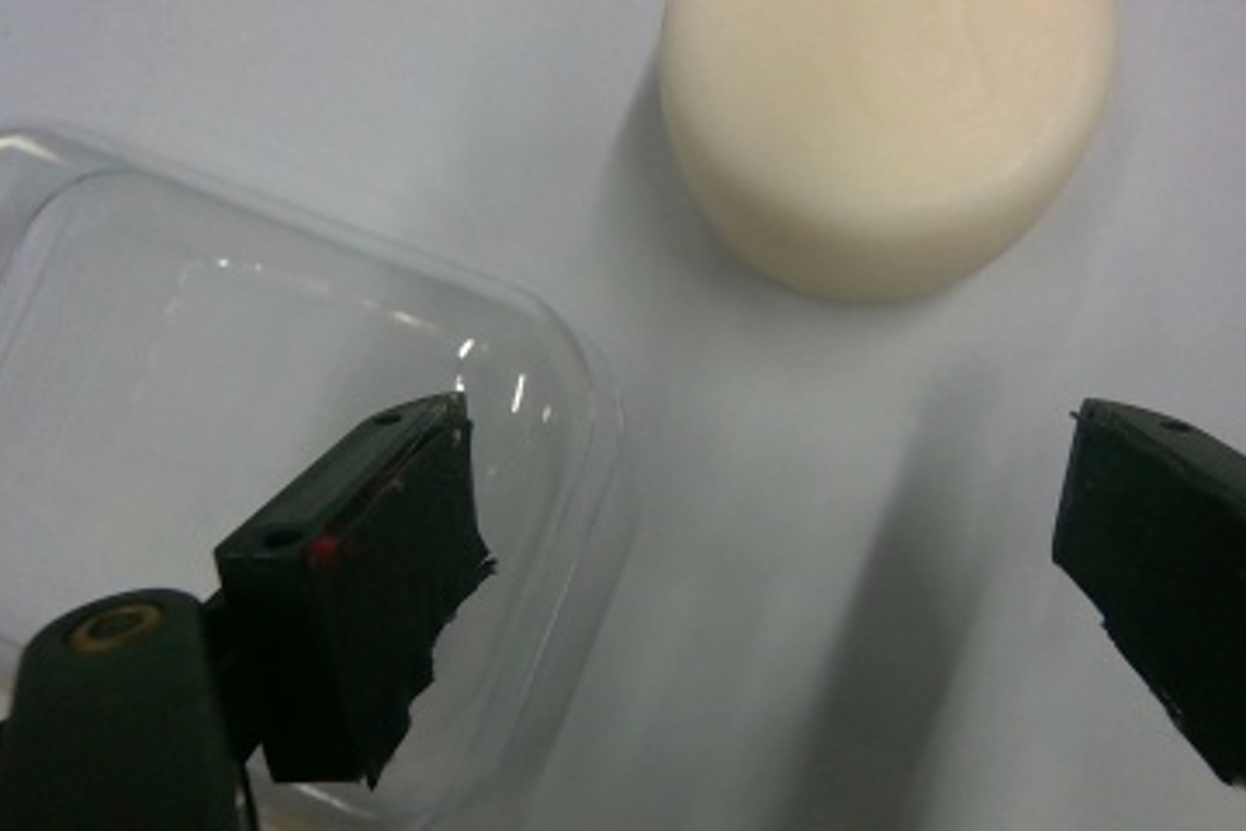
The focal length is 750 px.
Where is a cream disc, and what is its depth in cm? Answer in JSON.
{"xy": [884, 119], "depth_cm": 9.9}
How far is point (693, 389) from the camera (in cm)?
13.8
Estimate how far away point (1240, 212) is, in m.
0.130
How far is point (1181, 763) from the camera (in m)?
0.122
